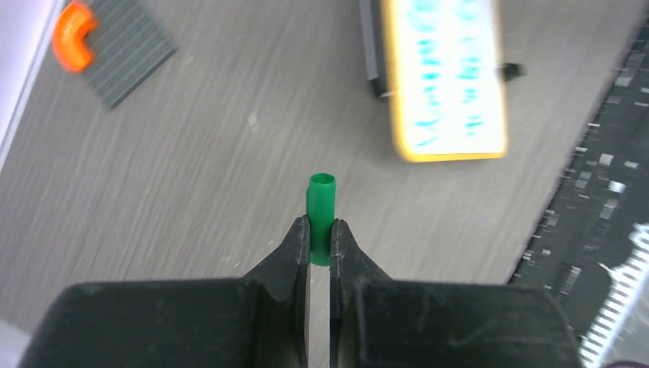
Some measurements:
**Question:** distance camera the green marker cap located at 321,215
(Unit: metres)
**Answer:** 0.136

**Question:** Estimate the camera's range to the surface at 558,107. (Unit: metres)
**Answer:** 0.390

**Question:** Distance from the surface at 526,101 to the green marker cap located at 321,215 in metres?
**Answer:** 0.374

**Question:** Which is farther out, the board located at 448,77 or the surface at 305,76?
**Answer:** surface at 305,76

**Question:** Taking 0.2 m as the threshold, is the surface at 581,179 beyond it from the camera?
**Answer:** Yes.

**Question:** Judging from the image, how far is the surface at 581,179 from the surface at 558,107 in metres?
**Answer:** 0.090

